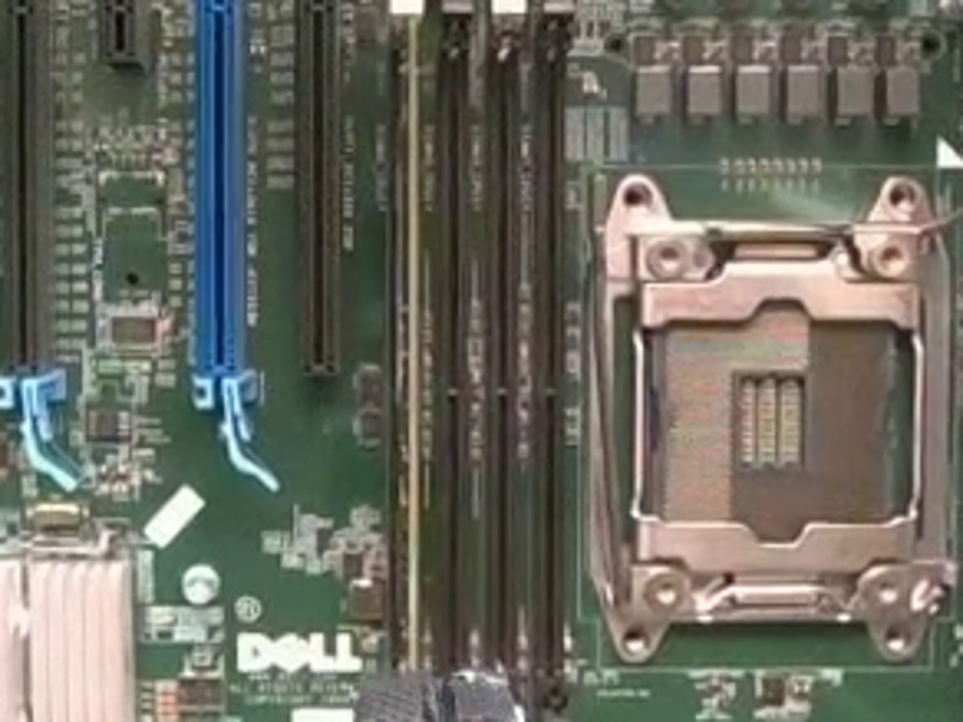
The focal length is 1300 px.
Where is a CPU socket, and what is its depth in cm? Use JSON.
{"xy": [773, 459], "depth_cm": 27.4}
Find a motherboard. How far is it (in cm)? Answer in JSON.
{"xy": [166, 67], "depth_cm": 27.6}
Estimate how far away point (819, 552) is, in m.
0.272
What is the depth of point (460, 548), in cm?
27.4
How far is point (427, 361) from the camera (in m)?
0.274
